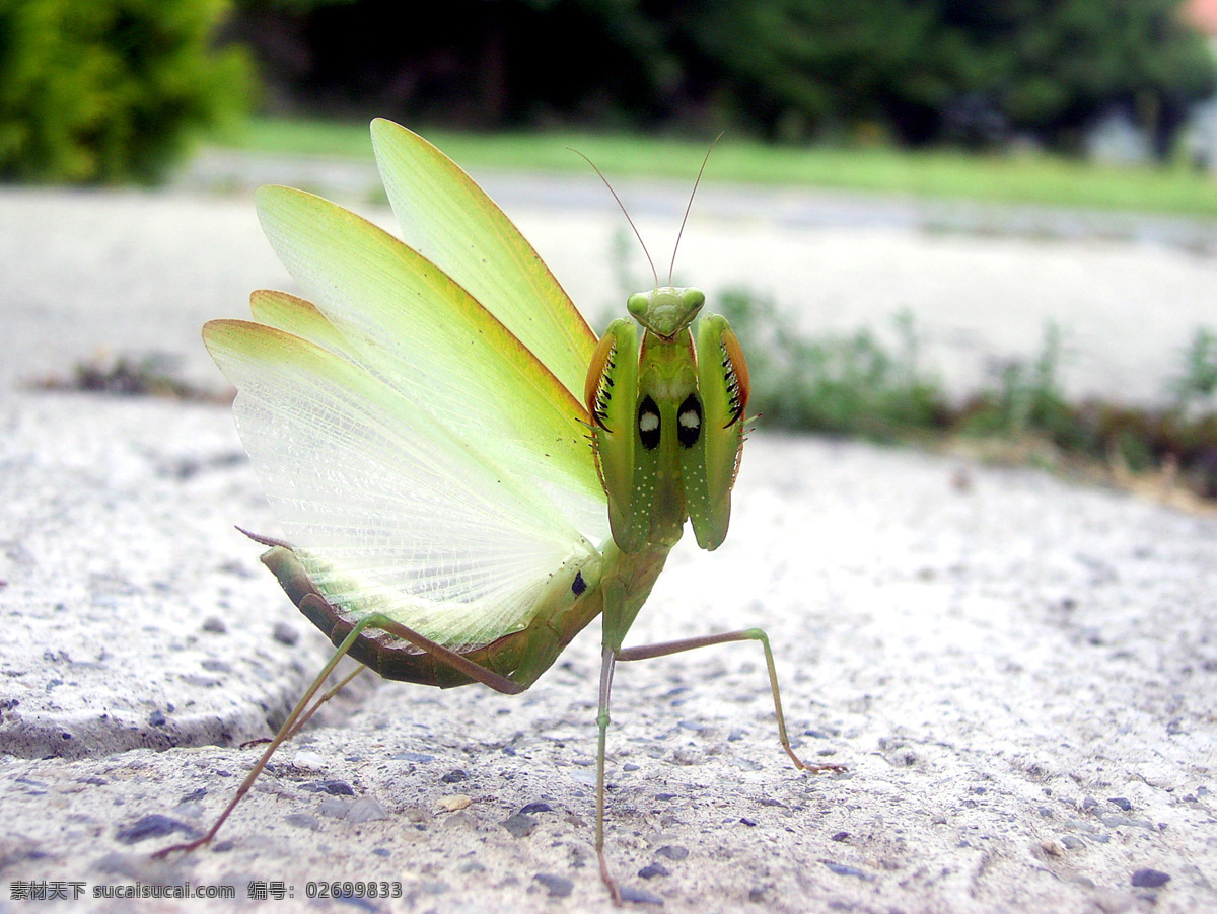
please estimate depth for the green praying mantis at (x=476, y=443)
(A) 14.0 centimeters (B) 7.4 centimeters

A

